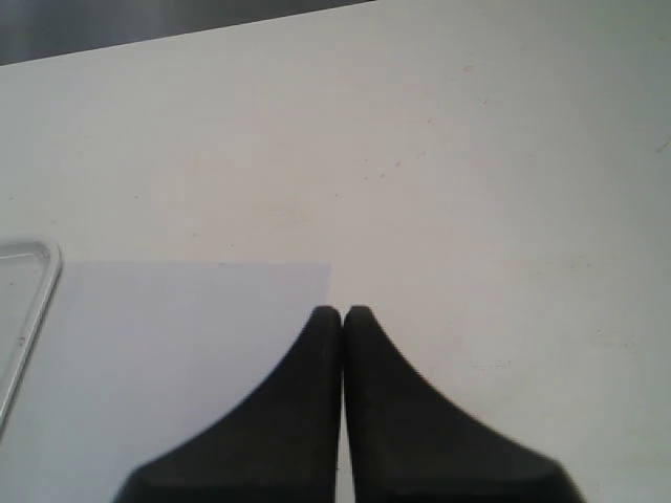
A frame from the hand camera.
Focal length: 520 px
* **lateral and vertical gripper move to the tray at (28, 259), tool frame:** left 21 centimetres, then down 7 centimetres
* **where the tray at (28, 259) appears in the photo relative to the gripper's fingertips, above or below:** above
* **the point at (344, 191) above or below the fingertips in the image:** above
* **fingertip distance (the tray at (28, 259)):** 33 centimetres
